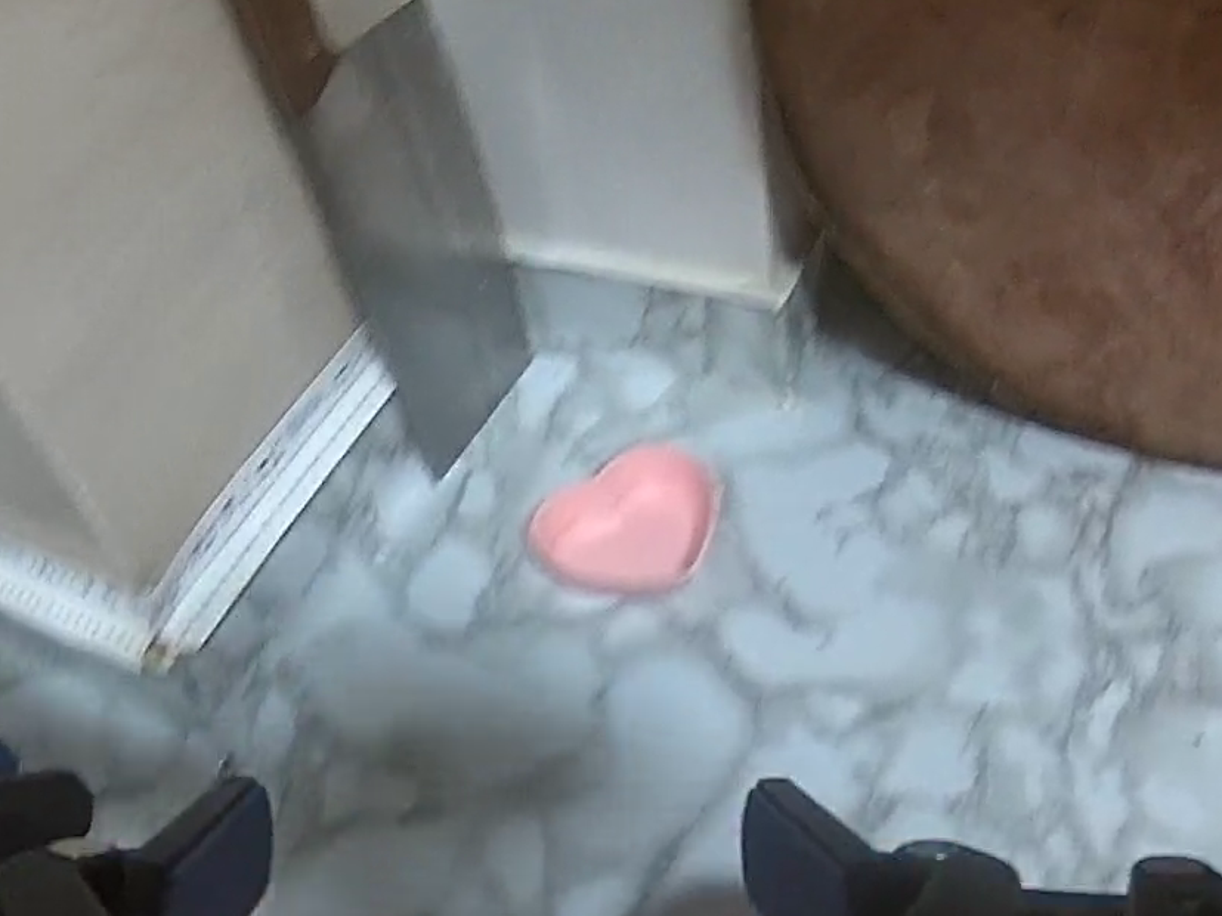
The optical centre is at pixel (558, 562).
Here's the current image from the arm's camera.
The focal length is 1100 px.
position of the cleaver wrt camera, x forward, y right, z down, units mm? 391, -52, -161
